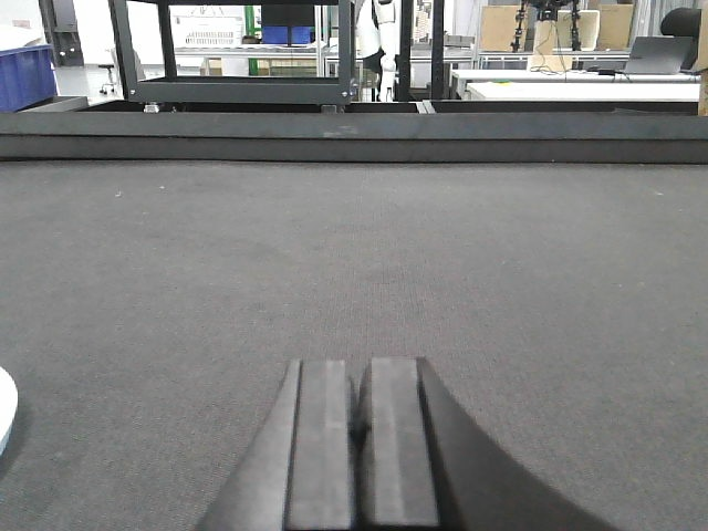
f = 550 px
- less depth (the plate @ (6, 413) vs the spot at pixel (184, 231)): the plate @ (6, 413)
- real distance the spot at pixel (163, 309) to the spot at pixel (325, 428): 41.5 cm
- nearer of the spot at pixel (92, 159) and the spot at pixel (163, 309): the spot at pixel (163, 309)
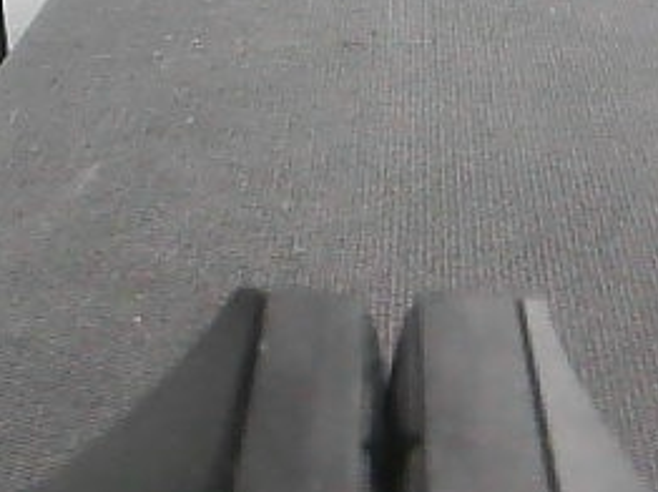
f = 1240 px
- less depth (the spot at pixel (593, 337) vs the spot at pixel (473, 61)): the spot at pixel (593, 337)
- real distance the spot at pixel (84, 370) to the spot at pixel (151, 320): 2.5 cm
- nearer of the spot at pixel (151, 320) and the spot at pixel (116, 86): the spot at pixel (151, 320)
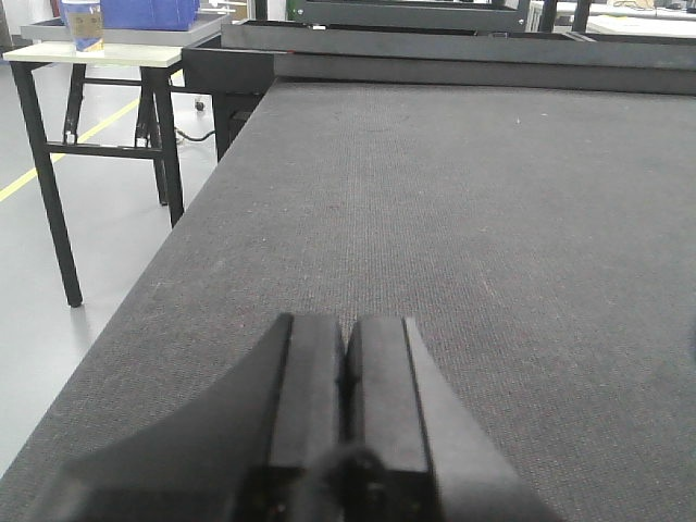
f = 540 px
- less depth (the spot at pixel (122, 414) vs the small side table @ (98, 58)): the spot at pixel (122, 414)
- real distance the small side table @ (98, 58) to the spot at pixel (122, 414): 121.6 cm
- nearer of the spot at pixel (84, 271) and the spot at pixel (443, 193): the spot at pixel (443, 193)
